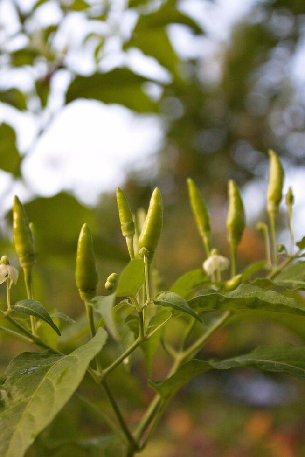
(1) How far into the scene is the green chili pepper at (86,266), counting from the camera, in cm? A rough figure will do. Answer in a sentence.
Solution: From the viewpoint of this photo, the green chili pepper at (86,266) is 29 cm away.
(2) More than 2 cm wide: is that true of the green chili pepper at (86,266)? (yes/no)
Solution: No.
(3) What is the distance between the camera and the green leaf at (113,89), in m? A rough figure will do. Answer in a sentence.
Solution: Along the camera's viewing axis, the green leaf at (113,89) is 0.50 m out.
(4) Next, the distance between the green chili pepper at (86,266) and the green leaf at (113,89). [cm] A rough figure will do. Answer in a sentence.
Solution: A straight line from the green chili pepper at (86,266) to the green leaf at (113,89) would be 25 cm long.
